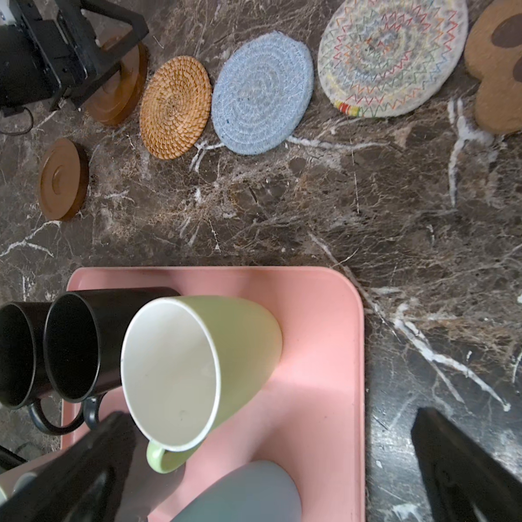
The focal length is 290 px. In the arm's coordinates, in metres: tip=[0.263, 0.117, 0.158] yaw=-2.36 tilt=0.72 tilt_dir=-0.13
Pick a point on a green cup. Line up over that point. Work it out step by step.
Green cup: pixel (182, 370)
Going straight down, the gripper lands at: (357, 347)
Offset right in the picture ≈ -0.116 m
Offset up in the picture ≈ -0.016 m
Picture right, in the arm's axes = (cos(yaw), sin(yaw)) = (cos(-2.36), sin(-2.36)) = (-0.710, -0.704)
Picture up, in the arm's axes = (-sin(yaw), cos(yaw)) = (0.704, -0.710)
Move = offset right × picture right + offset up × picture up = -0.116 × (-0.710, -0.704) + (-0.016) × (0.704, -0.710) = (0.071, 0.093) m
New position = tip + move = (0.263, 0.117) + (0.071, 0.093) = (0.334, 0.210) m
Length of the move = √(0.071² + 0.093²) = 0.117 m
Already lined up (within 0.02 m)? 0.117 ≥ 0.02, so no
